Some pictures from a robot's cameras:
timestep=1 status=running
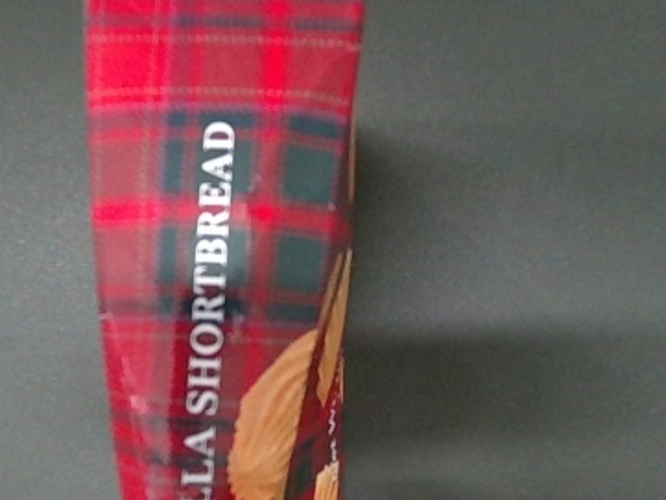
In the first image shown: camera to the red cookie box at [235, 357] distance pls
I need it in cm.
10.0
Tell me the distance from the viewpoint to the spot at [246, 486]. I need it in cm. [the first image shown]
10.2
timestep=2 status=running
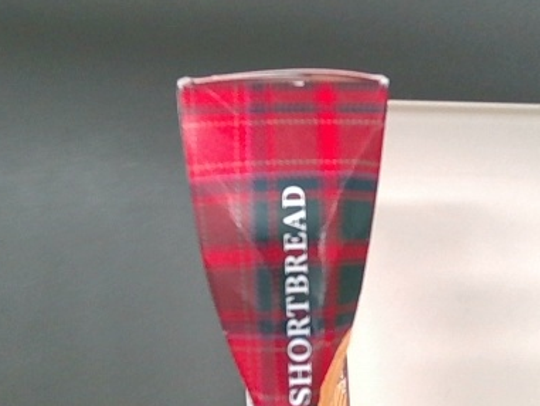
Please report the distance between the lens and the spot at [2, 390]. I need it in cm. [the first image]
20.1
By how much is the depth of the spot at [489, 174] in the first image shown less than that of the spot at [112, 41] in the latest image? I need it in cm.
18.2
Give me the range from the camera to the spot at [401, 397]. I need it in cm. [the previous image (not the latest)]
20.8
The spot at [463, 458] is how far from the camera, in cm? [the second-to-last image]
20.8
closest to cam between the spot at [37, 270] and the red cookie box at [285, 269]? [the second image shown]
red cookie box at [285, 269]
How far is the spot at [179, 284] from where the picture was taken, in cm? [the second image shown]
38.9
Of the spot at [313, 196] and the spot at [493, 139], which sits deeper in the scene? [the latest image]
spot at [493, 139]
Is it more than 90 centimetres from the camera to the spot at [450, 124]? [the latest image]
No.
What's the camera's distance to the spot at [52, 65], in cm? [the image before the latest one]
20.8
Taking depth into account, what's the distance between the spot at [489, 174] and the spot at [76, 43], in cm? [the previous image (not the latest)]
12.6
